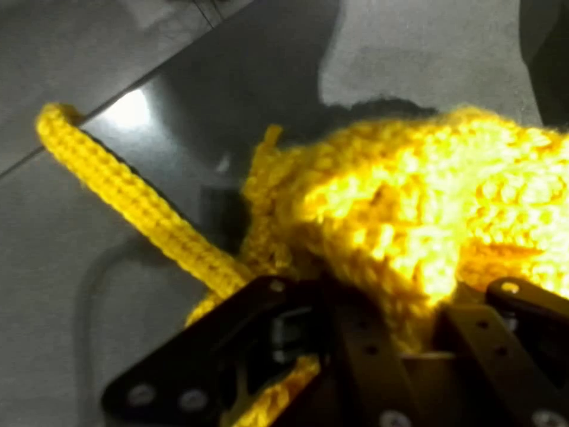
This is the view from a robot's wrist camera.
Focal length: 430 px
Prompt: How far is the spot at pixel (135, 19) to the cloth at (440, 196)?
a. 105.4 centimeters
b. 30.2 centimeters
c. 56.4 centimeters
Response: a.

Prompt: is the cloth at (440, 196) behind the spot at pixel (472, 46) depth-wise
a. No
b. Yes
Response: a.

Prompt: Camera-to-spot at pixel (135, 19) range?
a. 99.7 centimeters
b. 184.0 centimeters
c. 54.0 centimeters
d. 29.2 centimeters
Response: a.

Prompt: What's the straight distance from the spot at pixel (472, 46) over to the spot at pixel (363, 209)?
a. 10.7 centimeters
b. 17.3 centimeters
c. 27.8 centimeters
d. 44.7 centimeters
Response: a.

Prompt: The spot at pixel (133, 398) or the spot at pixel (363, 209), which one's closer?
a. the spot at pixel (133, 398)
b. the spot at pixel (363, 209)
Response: a.

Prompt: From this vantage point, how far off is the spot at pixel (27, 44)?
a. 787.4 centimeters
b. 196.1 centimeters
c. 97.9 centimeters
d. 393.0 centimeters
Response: c.

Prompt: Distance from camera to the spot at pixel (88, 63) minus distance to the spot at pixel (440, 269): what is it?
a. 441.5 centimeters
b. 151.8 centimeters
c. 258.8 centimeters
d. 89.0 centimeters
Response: d.

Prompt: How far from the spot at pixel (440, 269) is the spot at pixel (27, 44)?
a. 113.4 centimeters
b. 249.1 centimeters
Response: a.

